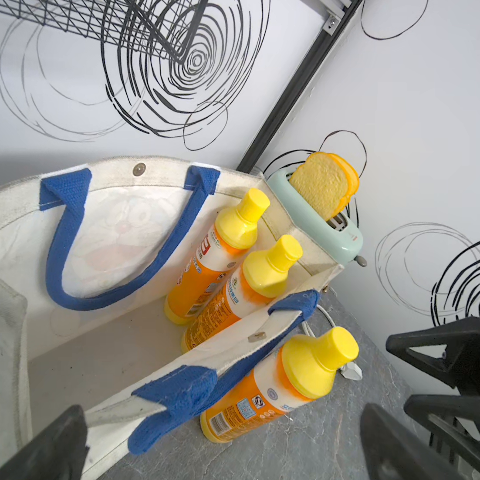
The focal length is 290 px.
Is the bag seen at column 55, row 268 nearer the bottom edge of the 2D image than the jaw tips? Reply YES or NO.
NO.
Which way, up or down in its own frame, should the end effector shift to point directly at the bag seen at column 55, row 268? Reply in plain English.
In gripper coordinates, the vertical direction toward the bag seen at column 55, row 268 is down.
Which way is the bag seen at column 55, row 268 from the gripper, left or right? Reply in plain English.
To reach the bag seen at column 55, row 268, the hand has to go left.
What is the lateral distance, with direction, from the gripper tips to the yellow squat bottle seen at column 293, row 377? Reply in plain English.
The lateral offset of the yellow squat bottle seen at column 293, row 377 from the gripper fingertips is 0.063 m to the right.
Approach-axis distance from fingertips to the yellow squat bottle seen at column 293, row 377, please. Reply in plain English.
Looking down the gripper's axis, the fingertips are behind the yellow squat bottle seen at column 293, row 377 by 0.122 m.
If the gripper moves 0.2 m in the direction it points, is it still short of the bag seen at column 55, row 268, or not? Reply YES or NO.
NO
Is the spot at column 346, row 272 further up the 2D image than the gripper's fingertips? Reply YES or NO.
YES.
